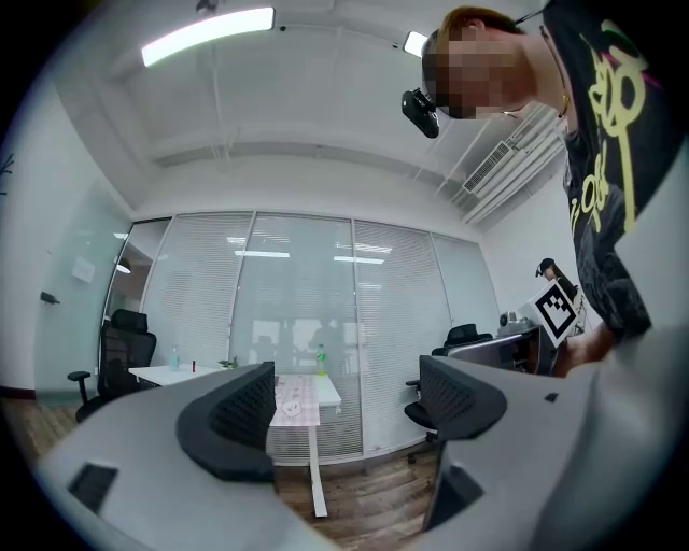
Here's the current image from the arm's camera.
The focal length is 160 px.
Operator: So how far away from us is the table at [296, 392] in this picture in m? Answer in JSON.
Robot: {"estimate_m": 0.74}
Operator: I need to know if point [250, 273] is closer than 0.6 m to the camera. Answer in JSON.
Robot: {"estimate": false}
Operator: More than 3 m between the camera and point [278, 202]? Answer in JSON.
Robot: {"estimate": false}
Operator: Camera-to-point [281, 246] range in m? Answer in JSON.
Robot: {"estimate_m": 1.53}
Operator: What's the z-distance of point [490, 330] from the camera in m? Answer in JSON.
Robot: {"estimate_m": 1.71}
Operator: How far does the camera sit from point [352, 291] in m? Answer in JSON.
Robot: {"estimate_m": 1.52}
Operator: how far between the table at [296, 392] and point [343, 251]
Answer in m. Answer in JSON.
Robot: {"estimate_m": 1.29}
